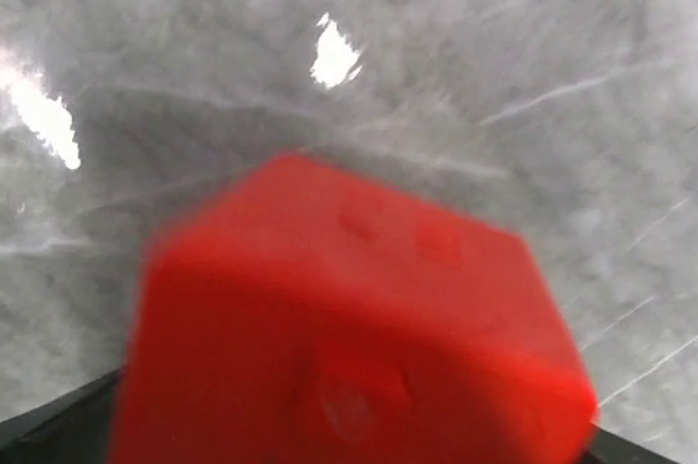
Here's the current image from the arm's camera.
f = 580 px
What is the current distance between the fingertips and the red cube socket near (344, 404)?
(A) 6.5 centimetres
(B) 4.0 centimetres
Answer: A
